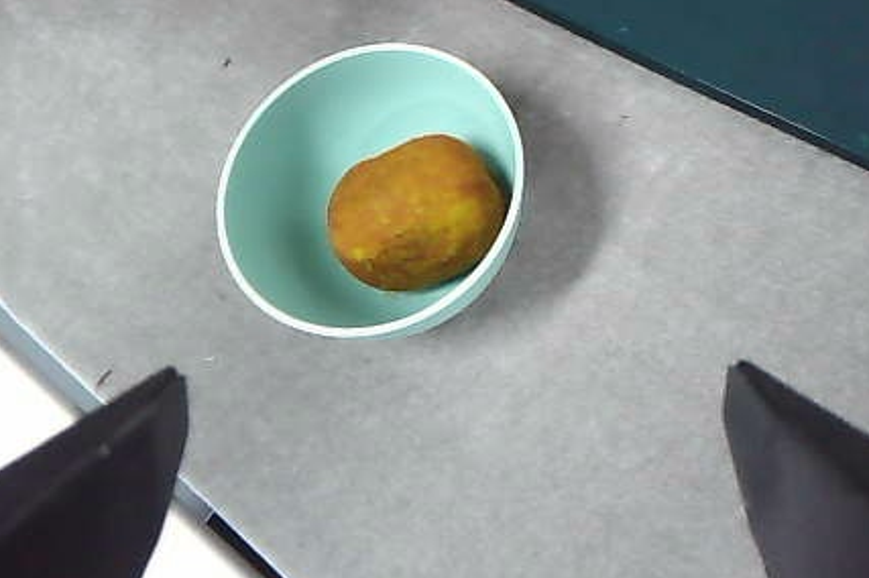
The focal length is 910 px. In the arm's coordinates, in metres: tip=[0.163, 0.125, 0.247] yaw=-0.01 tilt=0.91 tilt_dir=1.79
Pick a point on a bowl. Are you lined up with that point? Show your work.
Bowl: pixel (373, 96)
Where the gripper would land, going straight down: (636, 570)
Offset right in the picture: about -0.089 m
Offset up in the picture: about 0.180 m
Picture right, in the arm's axes = (cos(yaw), sin(yaw)) = (cos(-0.01), sin(-0.01)) = (1.000, -0.010)
Picture up, in the arm's axes = (-sin(yaw), cos(yaw)) = (0.010, 1.000)
Move = offset right * picture right + offset up * picture up = -0.089 * (1.000, -0.010) + 0.180 * (0.010, 1.000) = (-0.087, 0.181) m
Target = tip + move = (0.163, 0.125) + (-0.087, 0.181) = (0.076, 0.306) m
Distance to move = sqrt((-0.087)^2 + 0.181^2) = 0.201 m
Lined up (within 0.02 m)? 0.201 >= 0.02, so no
